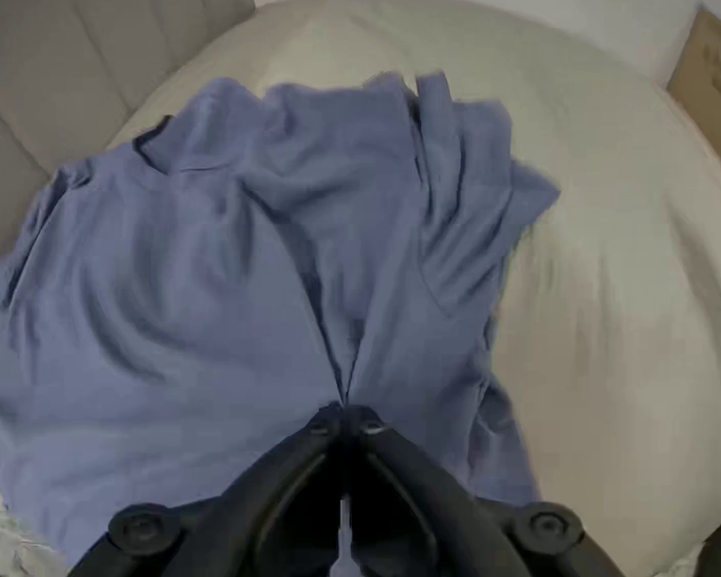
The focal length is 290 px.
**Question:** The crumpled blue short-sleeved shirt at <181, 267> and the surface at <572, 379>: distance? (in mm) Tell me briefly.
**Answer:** Around 235 millimeters.

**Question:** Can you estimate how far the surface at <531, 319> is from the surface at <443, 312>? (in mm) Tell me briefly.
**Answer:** About 53 millimeters, straight-line.

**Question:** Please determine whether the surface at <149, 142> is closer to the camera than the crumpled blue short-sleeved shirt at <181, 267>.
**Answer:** No.

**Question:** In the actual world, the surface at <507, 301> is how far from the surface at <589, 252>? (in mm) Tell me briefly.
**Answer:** About 79 millimeters.

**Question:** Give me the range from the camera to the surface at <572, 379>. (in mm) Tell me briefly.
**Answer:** It's roughly 125 millimeters from the lens.

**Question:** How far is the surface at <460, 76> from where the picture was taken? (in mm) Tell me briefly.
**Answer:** Roughly 249 millimeters from the viewpoint.

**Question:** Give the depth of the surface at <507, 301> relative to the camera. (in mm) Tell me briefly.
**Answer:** Close to 150 millimeters.

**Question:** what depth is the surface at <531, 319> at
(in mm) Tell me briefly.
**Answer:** The depth is 144 millimeters.

